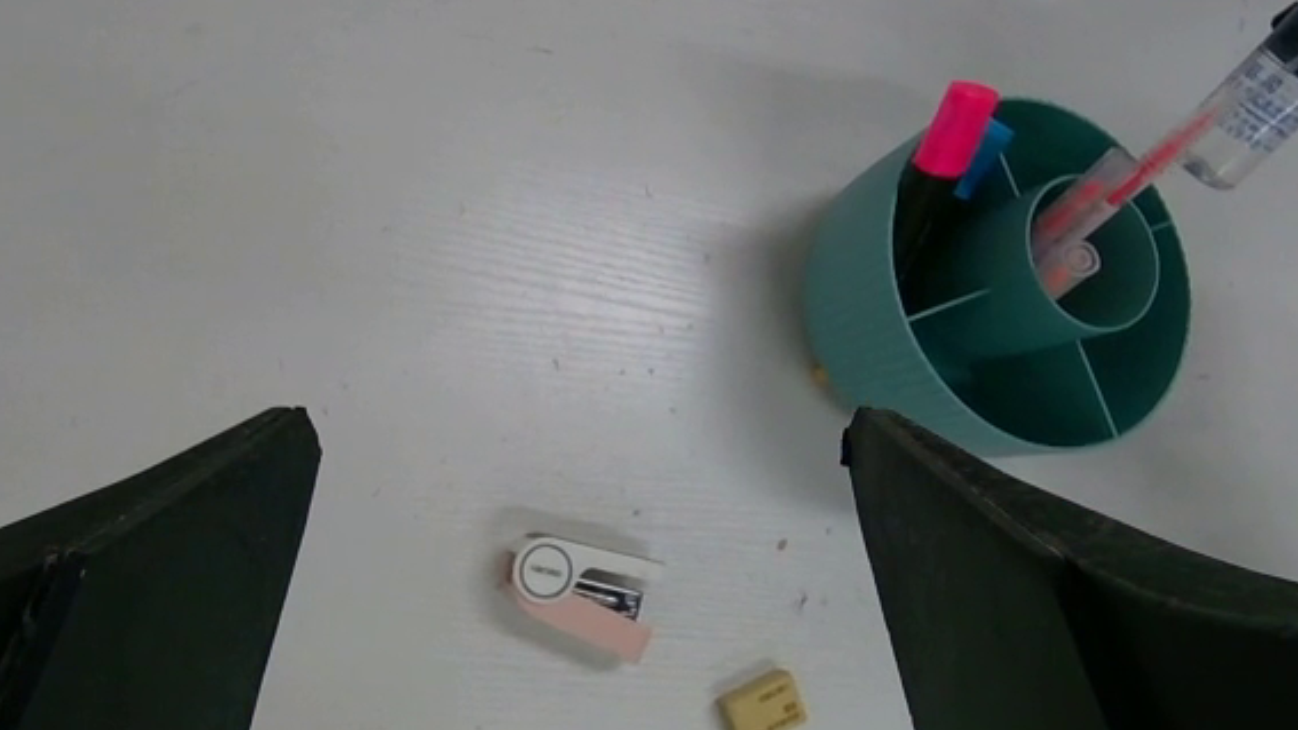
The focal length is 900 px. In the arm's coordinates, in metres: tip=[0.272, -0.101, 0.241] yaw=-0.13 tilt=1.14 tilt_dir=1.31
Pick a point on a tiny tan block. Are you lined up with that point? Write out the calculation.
Tiny tan block: at (763, 708)
Spot straight below the gripper: (445, 499)
Error right in the image ~ 0.136 m
Error up in the image ~ -0.086 m
Image right, in the arm's axes = (cos(yaw), sin(yaw)) = (cos(-0.13), sin(-0.13)) = (0.992, -0.130)
Image up, in the arm's axes = (-sin(yaw), cos(yaw)) = (0.130, 0.992)
Move = error right * image right + error up * image up = 0.136 * (0.992, -0.130) + (-0.086) * (0.130, 0.992) = (0.124, -0.103) m
New position = tip + move = (0.272, -0.101) + (0.124, -0.103) = (0.396, -0.204) m
Length of the move = sqrt(0.124**2 + (-0.103)**2) = 0.161 m
Lined up (within 0.02 m)? 0.161 >= 0.02, so no
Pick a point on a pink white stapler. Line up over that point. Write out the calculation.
Pink white stapler: at (575, 586)
Spot straight below the gripper: (445, 499)
Error right in the image ~ 0.050 m
Error up in the image ~ -0.034 m
Image right, in the arm's axes = (cos(yaw), sin(yaw)) = (cos(-0.13), sin(-0.13)) = (0.992, -0.130)
Image up, in the arm's axes = (-sin(yaw), cos(yaw)) = (0.130, 0.992)
Move = error right * image right + error up * image up = 0.050 * (0.992, -0.130) + (-0.034) * (0.130, 0.992) = (0.045, -0.040) m
New position = tip + move = (0.272, -0.101) + (0.045, -0.040) = (0.317, -0.141) m
Length of the move = sqrt(0.045**2 + (-0.040)**2) = 0.060 m
Lined up before the move (within 0.02 m)? 0.060 >= 0.02, so no
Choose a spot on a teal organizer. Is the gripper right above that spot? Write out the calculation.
Teal organizer: at (1003, 369)
Spot straight below the gripper: (445, 499)
Error right in the image ~ 0.239 m
Error up in the image ~ 0.057 m
Image right, in the arm's axes = (cos(yaw), sin(yaw)) = (cos(-0.13), sin(-0.13)) = (0.992, -0.130)
Image up, in the arm's axes = (-sin(yaw), cos(yaw)) = (0.130, 0.992)
Move = error right * image right + error up * image up = 0.239 * (0.992, -0.130) + 0.057 * (0.130, 0.992) = (0.244, 0.025) m
New position = tip + move = (0.272, -0.101) + (0.244, 0.025) = (0.516, -0.076) m
Length of the move = sqrt(0.244**2 + 0.025**2) = 0.245 m
Lined up (within 0.02 m)? 0.245 >= 0.02, so no
